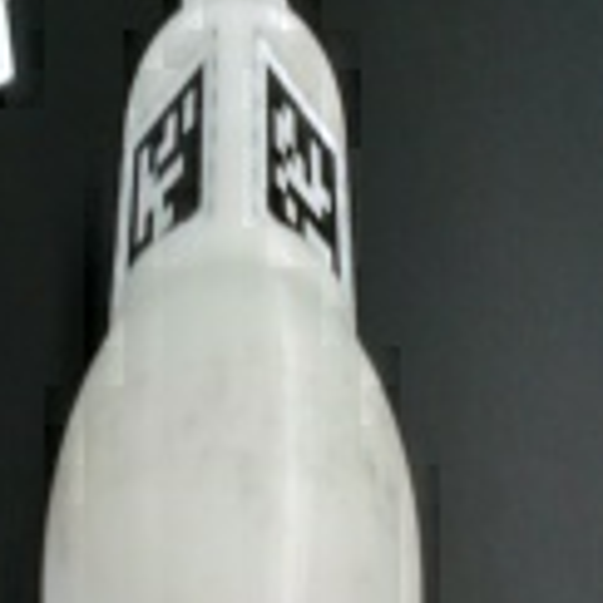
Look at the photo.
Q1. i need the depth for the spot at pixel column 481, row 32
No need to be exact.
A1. about 21 centimeters

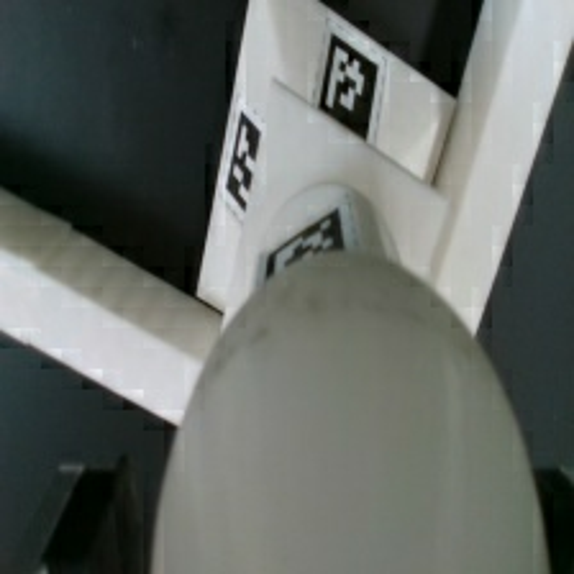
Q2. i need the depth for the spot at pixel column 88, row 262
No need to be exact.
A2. about 18 centimeters

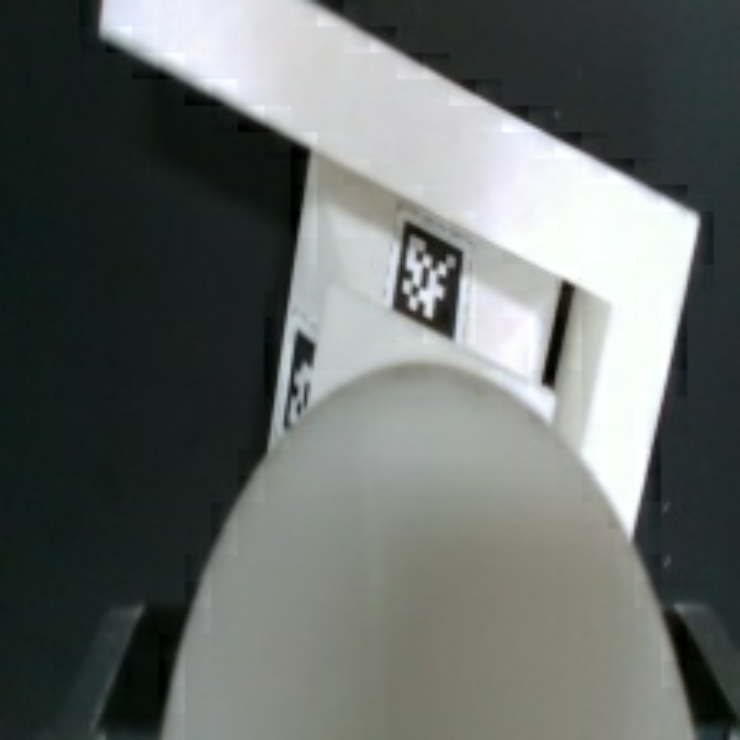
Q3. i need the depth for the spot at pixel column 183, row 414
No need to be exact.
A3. about 19 centimeters

